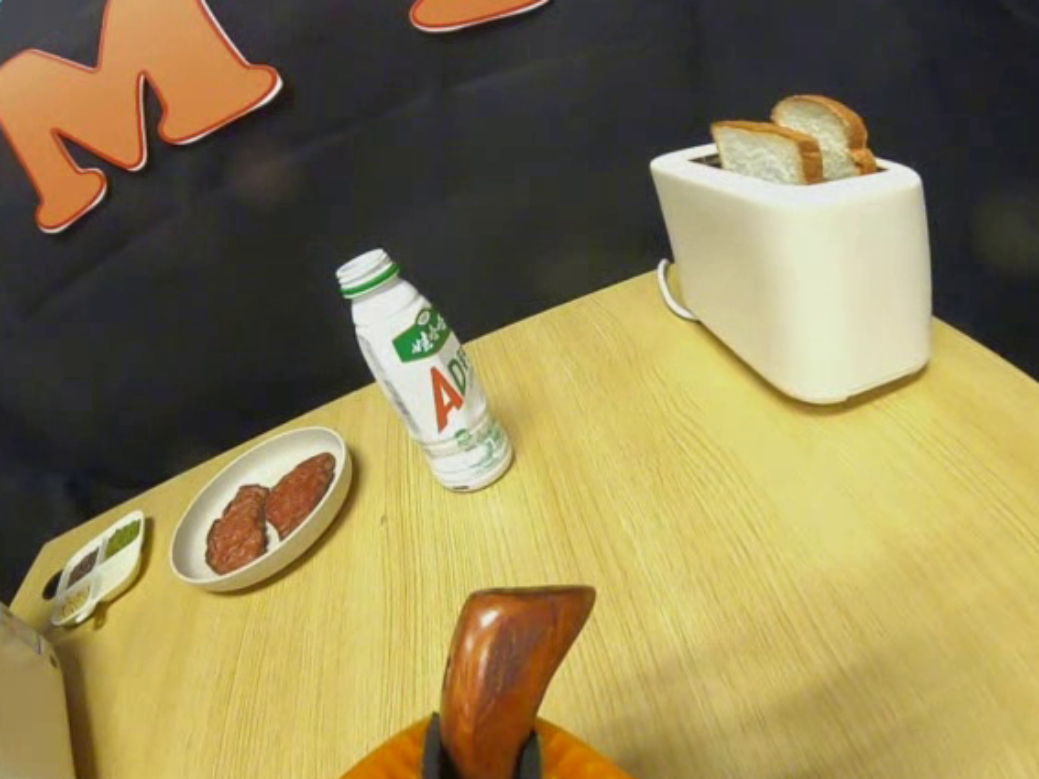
(1) From the camera, how far is the plate at [288, 448]?
Solution: around 58.3 cm
(2) From the camera, how far is the bottle?
Solution: around 35.7 cm
(3) Give your best guess for how wide the bottle is.
Solution: around 6.0 cm
